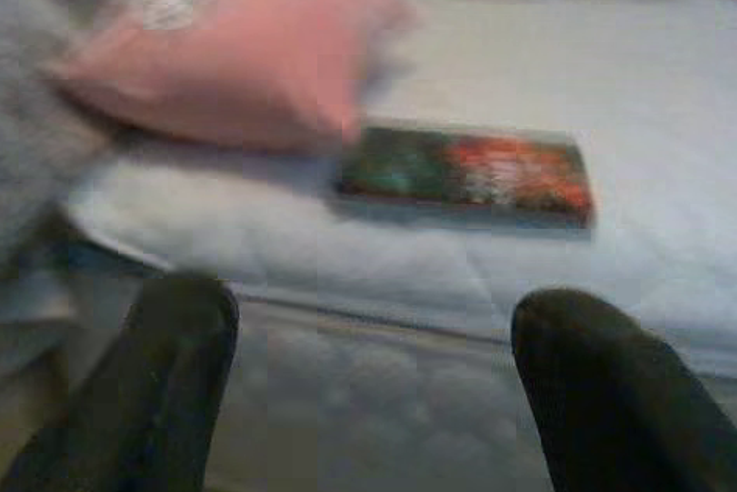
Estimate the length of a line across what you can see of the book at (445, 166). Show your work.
Real span ≈ 20.6 cm
Edges: (347, 155), (588, 183)
Span in pixels = √((588 - 347)² + (183 - 155)²) = 243 px
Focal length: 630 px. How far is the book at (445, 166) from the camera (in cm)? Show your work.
Distance = focal length × real span / span in pixels = 630 × 20.6 / 243 = 53.4 cm
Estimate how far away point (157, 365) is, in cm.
7.1
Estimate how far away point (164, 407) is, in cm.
6.6
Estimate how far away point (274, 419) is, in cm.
58.4
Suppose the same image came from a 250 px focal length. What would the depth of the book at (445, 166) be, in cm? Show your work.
Distance = focal length × real span / span in pixels = 250 × 20.6 / 243 = 21.2 cm
